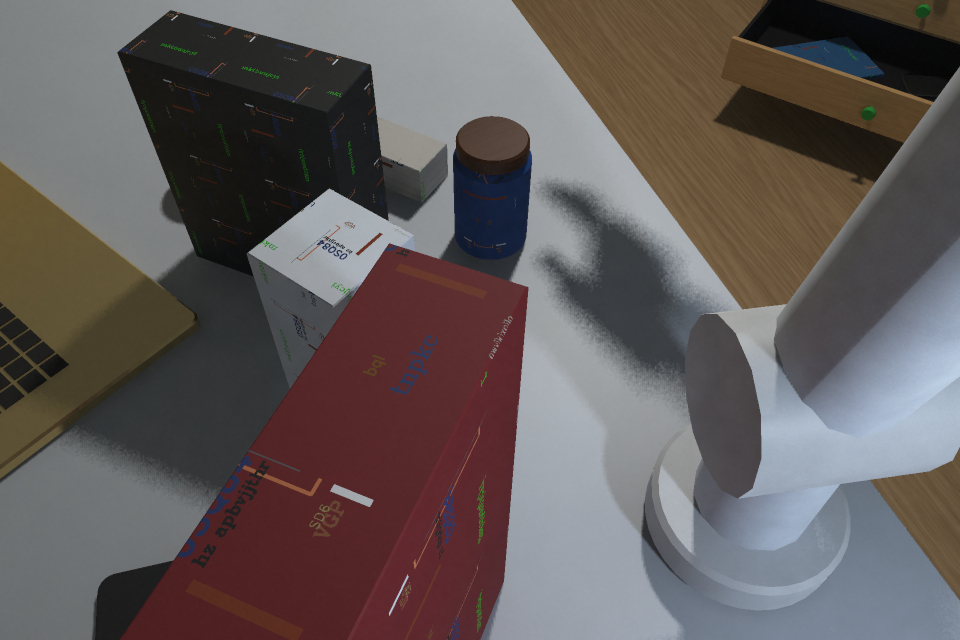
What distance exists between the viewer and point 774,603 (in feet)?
1.672

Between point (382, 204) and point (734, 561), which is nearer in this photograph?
point (734, 561)

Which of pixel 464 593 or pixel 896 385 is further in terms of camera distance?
pixel 464 593

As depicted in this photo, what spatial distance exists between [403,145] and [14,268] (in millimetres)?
356

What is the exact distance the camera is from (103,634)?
50.2cm

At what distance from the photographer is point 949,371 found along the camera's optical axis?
328 mm

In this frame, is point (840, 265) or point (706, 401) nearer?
point (840, 265)

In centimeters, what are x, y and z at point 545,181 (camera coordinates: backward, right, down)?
(-78.1, 6.4, -13.5)

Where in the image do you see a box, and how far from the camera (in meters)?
(252,129), 0.555 meters

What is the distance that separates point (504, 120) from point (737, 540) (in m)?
0.368

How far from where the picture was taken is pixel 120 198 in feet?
2.500

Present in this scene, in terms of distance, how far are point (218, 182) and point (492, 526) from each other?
0.365m

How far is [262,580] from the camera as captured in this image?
0.228 meters

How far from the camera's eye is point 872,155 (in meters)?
1.825

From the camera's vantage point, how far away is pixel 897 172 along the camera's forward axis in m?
0.289

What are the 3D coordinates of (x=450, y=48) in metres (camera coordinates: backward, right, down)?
(-0.923, -0.034, -0.313)

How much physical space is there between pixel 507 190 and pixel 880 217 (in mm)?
376

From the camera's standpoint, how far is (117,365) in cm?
62.6
